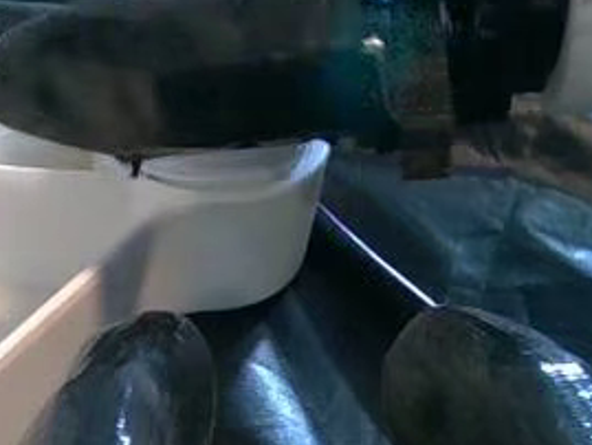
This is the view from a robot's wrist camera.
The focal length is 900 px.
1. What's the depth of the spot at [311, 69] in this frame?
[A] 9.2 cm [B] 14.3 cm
B
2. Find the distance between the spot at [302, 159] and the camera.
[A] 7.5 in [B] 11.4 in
A
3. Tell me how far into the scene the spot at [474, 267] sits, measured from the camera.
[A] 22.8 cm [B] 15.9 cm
A
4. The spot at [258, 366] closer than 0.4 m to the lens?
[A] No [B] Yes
B
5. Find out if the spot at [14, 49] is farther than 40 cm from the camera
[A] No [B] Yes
A
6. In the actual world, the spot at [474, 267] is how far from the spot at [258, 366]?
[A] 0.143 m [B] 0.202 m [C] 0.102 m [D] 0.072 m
D
